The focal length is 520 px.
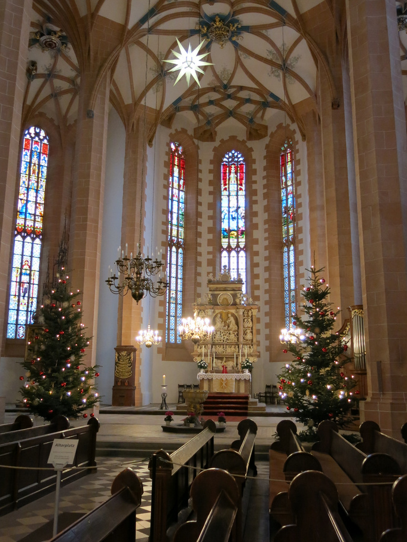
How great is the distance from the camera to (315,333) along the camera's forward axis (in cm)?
1075

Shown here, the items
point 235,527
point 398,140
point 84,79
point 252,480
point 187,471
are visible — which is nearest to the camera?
point 235,527

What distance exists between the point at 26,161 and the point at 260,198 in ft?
34.7

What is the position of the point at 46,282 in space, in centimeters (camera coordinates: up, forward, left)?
(-45, 1985, 604)

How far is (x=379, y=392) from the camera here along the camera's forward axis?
8504 millimetres

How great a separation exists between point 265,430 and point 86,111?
10.6 m

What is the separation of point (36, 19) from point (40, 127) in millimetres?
6015

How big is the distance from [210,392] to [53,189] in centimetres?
1076

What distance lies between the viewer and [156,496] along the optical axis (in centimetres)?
471

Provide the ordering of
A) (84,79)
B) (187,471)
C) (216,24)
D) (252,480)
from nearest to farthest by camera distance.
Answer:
(187,471) < (252,480) < (84,79) < (216,24)

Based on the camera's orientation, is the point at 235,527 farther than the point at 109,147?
No

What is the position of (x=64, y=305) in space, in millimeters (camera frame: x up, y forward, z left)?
(-791, 12059, 3248)

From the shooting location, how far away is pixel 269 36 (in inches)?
752

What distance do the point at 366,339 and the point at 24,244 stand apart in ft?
52.5

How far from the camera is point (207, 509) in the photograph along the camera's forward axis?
3415 millimetres

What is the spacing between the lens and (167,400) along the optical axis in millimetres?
21303

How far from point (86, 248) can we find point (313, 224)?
32.1ft

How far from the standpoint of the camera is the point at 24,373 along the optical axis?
19.3 metres

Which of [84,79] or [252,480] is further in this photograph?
[84,79]

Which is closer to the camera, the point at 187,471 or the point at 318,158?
the point at 187,471

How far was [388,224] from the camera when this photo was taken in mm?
8863

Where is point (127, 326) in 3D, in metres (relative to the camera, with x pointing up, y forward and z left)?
(-2.08, 19.38, 2.84)

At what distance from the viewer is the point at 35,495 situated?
255 inches
